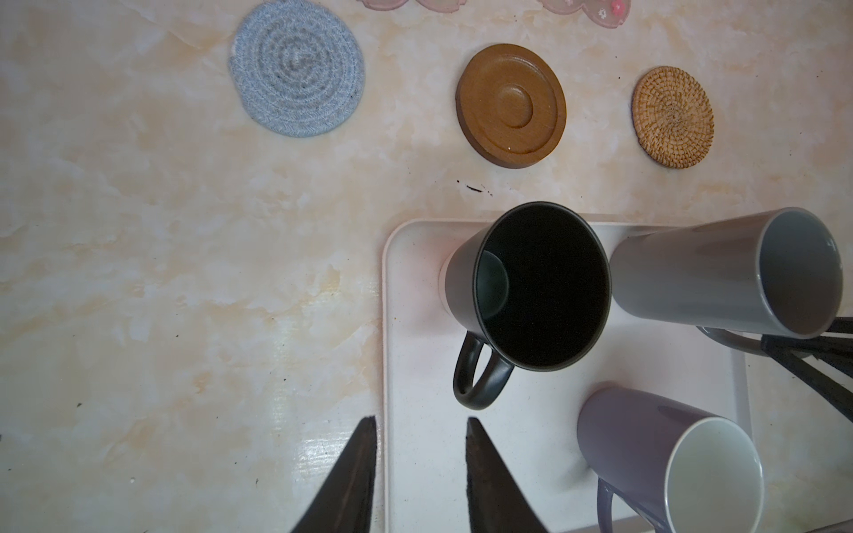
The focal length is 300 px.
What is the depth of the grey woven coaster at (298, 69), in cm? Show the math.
Physical size ≈ 10.6 cm
Opposite edges: (229, 68), (364, 68)
Size in the image = 364 - 229 = 135 px
Distance from the camera = focal length · physical size / size in the image = 300 · 10.6 / 135 = 23.6 cm
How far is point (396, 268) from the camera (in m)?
0.254
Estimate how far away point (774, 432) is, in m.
0.330
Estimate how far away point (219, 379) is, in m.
0.223
